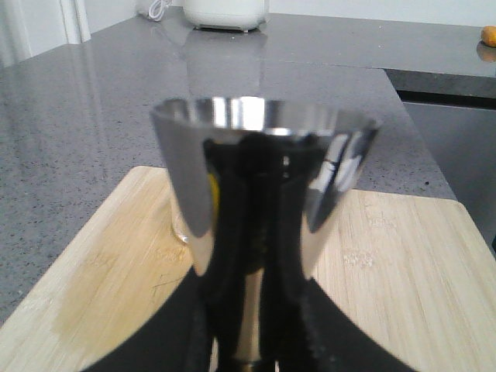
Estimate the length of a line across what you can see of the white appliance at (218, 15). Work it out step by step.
Physical span ~ 20.5 cm
Endpoints: (185, 15), (266, 15)
Span in pixels = 266 - 185 = 81 px
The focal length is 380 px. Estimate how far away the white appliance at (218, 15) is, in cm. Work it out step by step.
Depth = focal length * physical span / span in pixels = 380 * 20.5 / 81 = 96.2 cm
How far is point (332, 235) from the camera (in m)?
0.269
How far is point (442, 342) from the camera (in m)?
0.199
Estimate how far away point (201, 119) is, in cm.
10.5
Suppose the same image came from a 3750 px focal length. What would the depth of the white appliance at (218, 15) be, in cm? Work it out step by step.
Depth = focal length * physical span / span in pixels = 3750 * 20.5 / 81 = 949.1 cm
